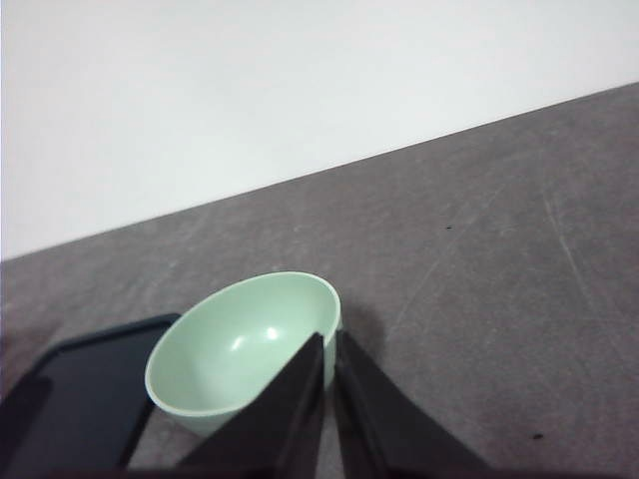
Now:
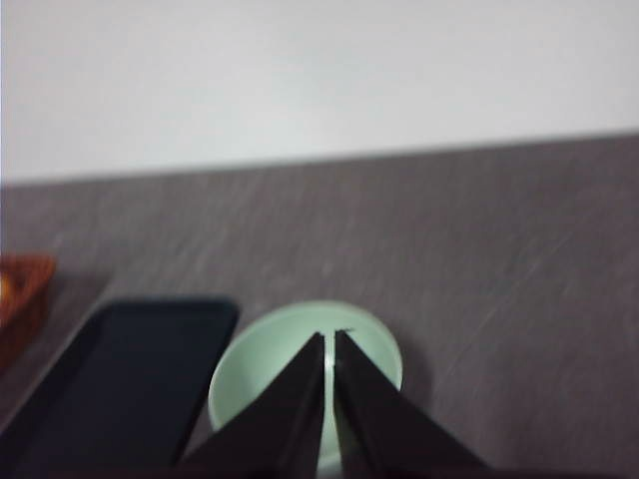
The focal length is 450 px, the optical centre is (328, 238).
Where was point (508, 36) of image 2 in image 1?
[409, 39]
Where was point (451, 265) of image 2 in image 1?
[394, 238]
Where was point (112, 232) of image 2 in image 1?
[60, 288]
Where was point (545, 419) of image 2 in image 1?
[497, 336]
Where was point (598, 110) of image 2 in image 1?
[508, 91]
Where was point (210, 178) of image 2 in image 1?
[158, 225]
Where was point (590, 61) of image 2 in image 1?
[488, 48]
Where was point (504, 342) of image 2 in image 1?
[450, 284]
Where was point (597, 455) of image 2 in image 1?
[553, 353]
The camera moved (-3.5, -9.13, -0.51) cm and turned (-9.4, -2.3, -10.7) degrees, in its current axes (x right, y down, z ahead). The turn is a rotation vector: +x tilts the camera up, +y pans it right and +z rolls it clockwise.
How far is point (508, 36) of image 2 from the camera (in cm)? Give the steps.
Same point in image 1: (409, 39)
Lens distortion: small
With the camera's turn undone = (409, 39) rotated by (9.4, 2.3, 10.7) degrees = (483, -36)
Parallax in y = -36 − 36 = -72 px
Pixels from centre = -36 − 238 = -274 px
Depth = (focal length × move down − pixels from centre × move ahead) / parallax = (450 × (-9.13) − (-274) × (-0.51)) / (-72) = (-4108.5 − 139.74) / (-72) = -4248.24 / (-72) = 59.0 cm
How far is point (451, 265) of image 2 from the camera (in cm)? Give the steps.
Same point in image 1: (394, 238)
Lens distortion: small
With the camera's turn undone = (394, 238) rotated by (9.4, 2.3, 10.7) degrees = (419, 178)
Parallax in y = 178 − 265 = -87 px
Pixels from centre = 178 − 238 = -60 px
Depth = (focal length × move down − pixels from centre × move ahead) / parallax = (450 × (-9.13) − (-60) × (-0.51)) / (-87) = (-4108.5 − 30.6) / (-87) = -4139.1 / (-87) = 47.6 cm
